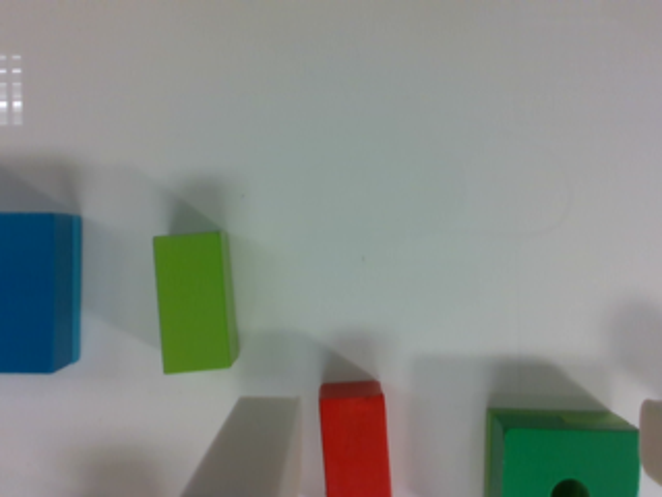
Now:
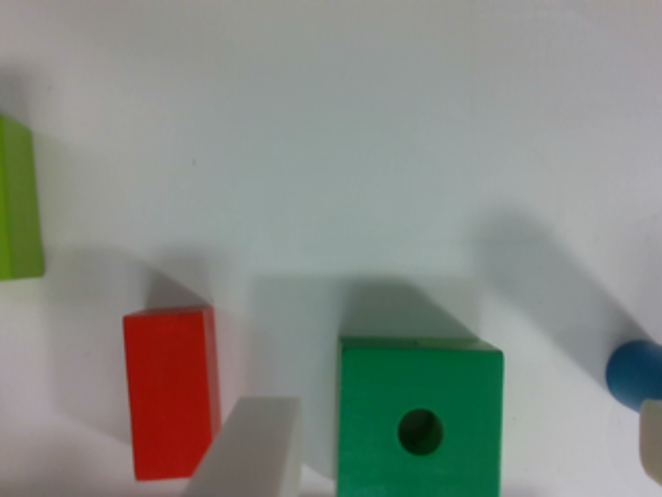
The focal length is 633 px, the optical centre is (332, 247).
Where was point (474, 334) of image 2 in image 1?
[606, 406]
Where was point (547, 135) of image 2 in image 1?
out of view
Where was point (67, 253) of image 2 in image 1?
[257, 336]
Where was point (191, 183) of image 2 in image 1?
[360, 276]
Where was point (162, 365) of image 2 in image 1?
[351, 439]
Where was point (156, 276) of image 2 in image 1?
[330, 354]
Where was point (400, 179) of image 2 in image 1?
[541, 271]
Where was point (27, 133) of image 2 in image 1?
[226, 237]
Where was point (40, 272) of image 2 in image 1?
[237, 353]
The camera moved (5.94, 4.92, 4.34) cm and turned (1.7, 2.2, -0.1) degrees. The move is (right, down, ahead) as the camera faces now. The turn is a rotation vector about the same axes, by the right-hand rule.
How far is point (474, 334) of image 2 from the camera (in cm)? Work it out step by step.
Match in image 1: (606, 406)
Lens distortion: small
Corrected for the turn = (606, 406) rotated by (-1.7, -2.2, 0.1) degrees = (579, 424)
Shift in x = 579 − 474 = 105 px
Pixels from centre = 579 − 332 = 247 px
Depth = (focal length × move right − pixels from centre × move ahead) / shift = (633 × 5.94 − 247 × 4.34) / 105 = (3760.02 − 1071.98) / 105 = 2688.04 / 105 = 25.6 cm
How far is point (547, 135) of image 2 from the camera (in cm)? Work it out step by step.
Match in image 1: out of view, so can't triangulate
Depth by eye ≈ 26.4 cm
